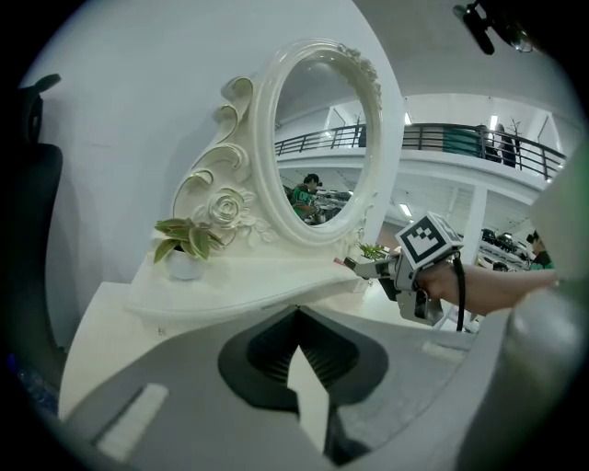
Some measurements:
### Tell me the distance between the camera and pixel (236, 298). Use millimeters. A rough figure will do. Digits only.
162

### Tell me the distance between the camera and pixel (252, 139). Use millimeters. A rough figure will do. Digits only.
201

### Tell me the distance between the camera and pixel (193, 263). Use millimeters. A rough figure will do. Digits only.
146

